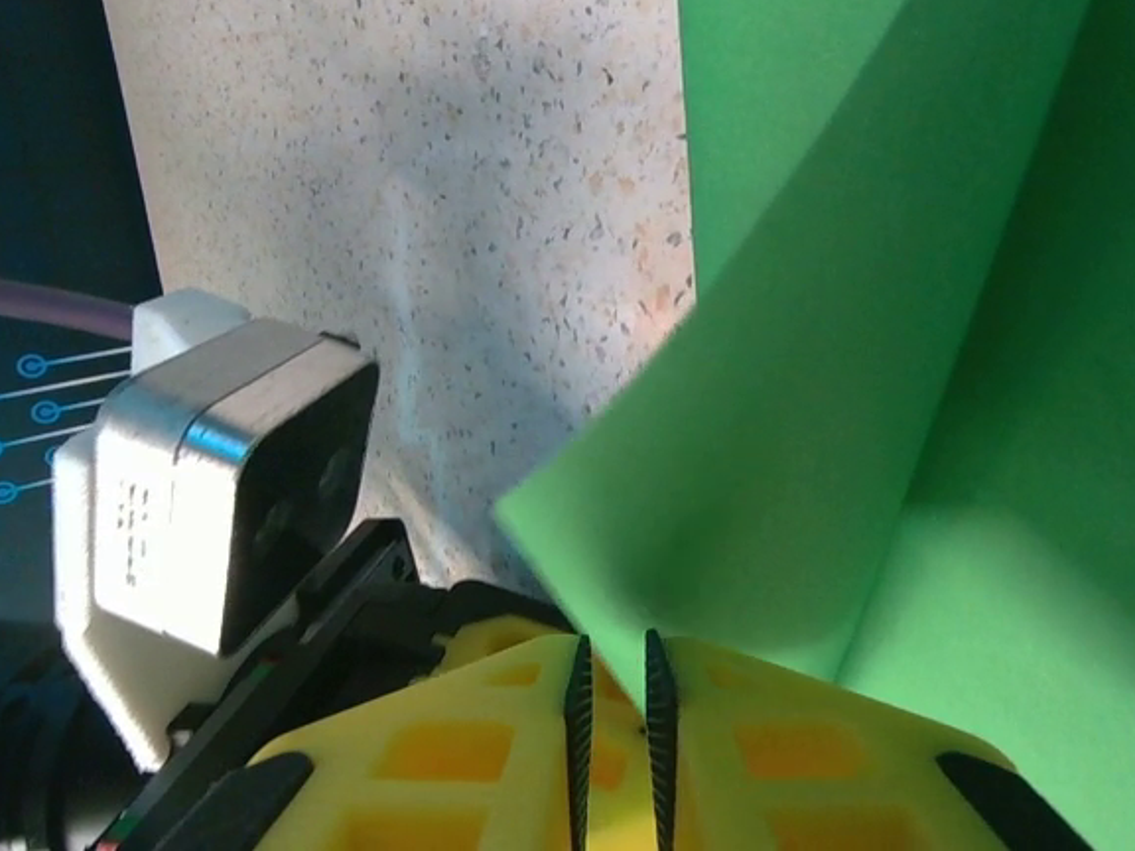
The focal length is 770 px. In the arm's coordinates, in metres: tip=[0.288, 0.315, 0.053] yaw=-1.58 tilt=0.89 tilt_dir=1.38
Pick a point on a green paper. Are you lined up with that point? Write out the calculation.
Green paper: pixel (720, 511)
Going straight down, the gripper lands at: (842, 549)
Offset right in the picture ≈ 0.005 m, after correcting for the viewing angle (in raw pixels, the point is left of the landing spot)
Offset up in the picture ≈ 0.020 m
Picture right, in the arm's axes = (cos(yaw), sin(yaw)) = (cos(-1.58), sin(-1.58)) = (-0.009, -1.000)
Picture up, in the arm's axes = (-sin(yaw), cos(yaw)) = (1.000, -0.009)
Move = offset right × picture right + offset up × picture up = 0.005 × (-0.009, -1.000) + 0.020 × (1.000, -0.009) = (0.020, -0.005) m
Goal = tip + move = (0.288, 0.315) + (0.020, -0.005) = (0.308, 0.310) m
Distance to move = √(0.020² + (-0.005)²) = 0.021 m
Lined up (within 0.02 m)? 0.021 ≥ 0.02, so no
